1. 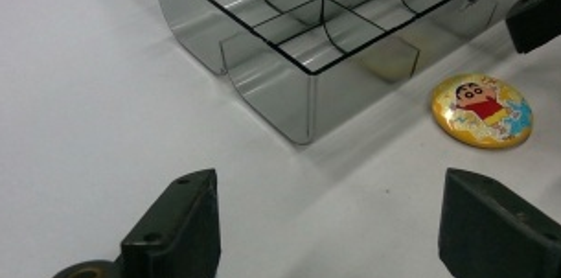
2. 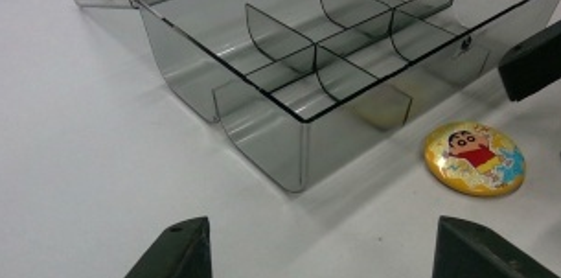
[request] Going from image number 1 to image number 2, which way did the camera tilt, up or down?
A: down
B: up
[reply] B: up
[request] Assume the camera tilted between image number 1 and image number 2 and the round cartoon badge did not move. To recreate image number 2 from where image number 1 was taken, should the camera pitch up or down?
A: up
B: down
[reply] A: up
